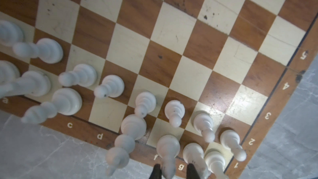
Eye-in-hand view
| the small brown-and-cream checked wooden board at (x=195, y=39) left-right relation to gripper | Right |
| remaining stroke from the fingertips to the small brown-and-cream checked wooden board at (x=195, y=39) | 1.7 inches |
